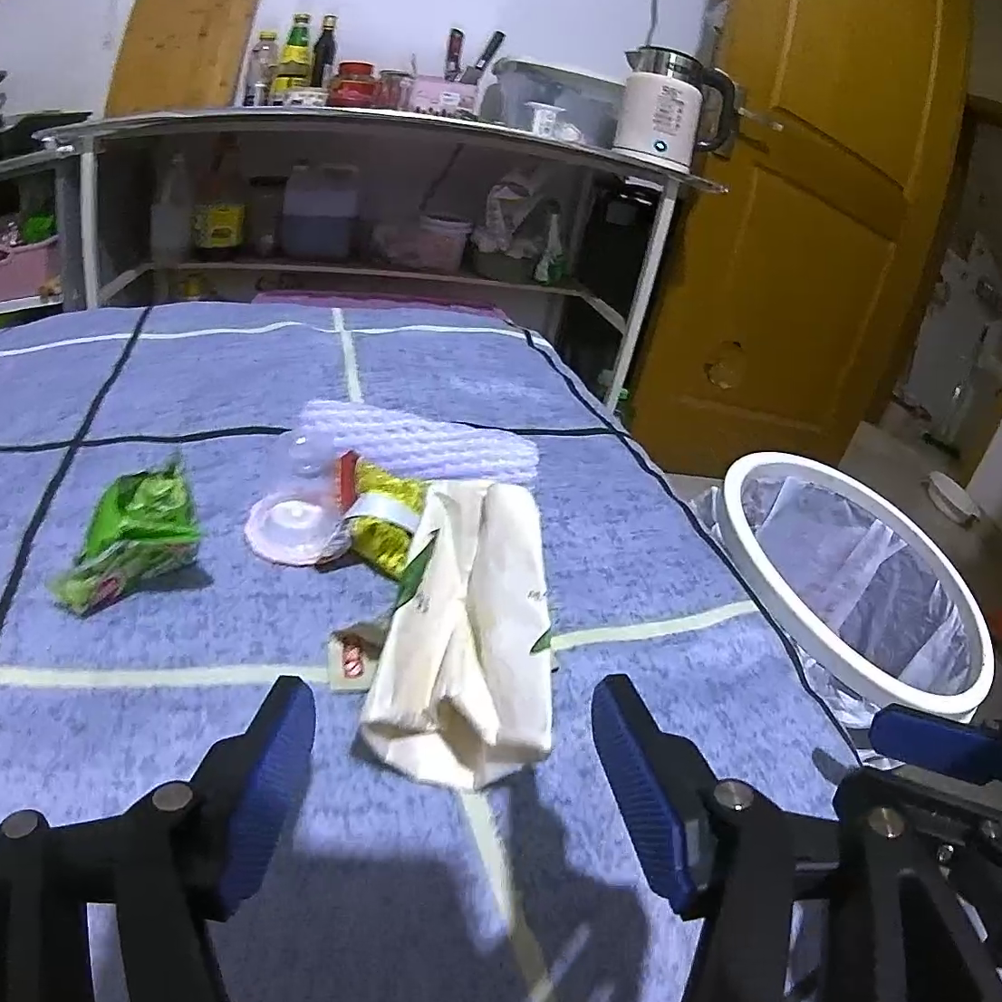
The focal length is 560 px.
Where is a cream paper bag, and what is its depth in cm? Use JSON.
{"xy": [456, 708], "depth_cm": 14.2}
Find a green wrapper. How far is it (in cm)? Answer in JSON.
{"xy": [144, 532], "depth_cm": 16.8}
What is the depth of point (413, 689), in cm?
14.1
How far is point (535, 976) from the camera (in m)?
0.111
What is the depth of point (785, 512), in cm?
39.1
